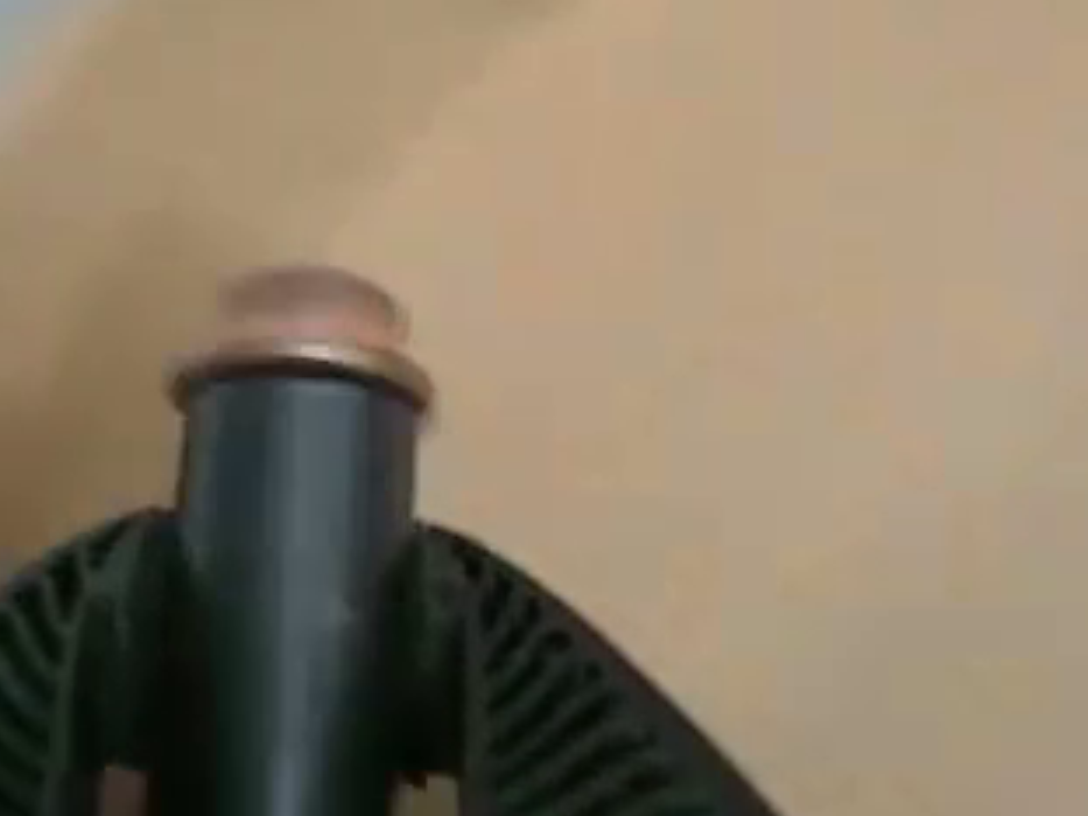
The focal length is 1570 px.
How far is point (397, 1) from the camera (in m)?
0.170
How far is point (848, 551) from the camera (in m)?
0.142
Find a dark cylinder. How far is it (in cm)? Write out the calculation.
Location: (278, 740)
Endpoints: (172, 608), (392, 623)
Size in pixels = sqrt((392 - 172)^2 + (623 - 608)^2) = 221 px
True size ≈ 1.6 cm
Distance from the camera = focal length * true size / size in pixels = 1570 * 1.6 / 221 = 11.4 cm
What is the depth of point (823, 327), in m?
0.150
